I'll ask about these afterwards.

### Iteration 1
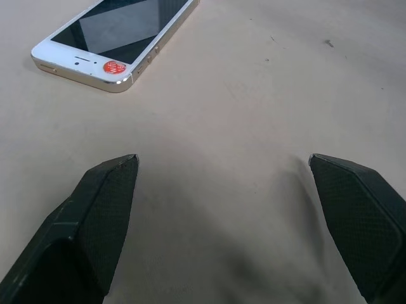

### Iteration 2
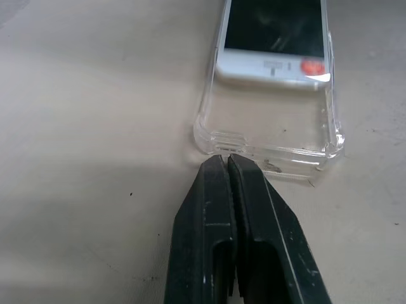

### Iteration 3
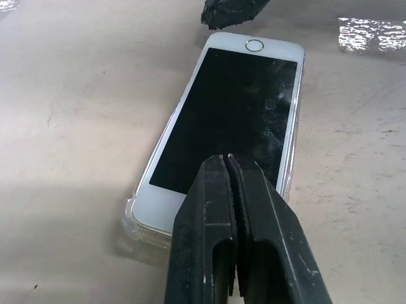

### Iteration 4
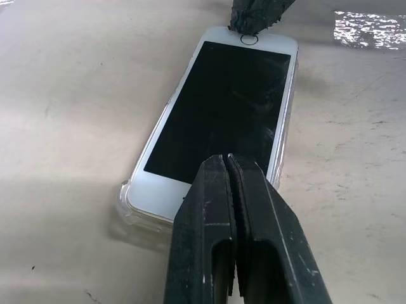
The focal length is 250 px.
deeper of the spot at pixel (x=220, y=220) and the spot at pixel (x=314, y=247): The spot at pixel (x=314, y=247).
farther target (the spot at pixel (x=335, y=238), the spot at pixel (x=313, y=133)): The spot at pixel (x=313, y=133).
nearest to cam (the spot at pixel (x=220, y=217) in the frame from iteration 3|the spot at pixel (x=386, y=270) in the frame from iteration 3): The spot at pixel (x=220, y=217) in the frame from iteration 3.
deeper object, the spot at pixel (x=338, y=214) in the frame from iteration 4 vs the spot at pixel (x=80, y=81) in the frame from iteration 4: The spot at pixel (x=80, y=81) in the frame from iteration 4.
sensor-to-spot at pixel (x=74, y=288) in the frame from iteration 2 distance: 83 millimetres.
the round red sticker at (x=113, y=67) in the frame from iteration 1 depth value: 126 millimetres.
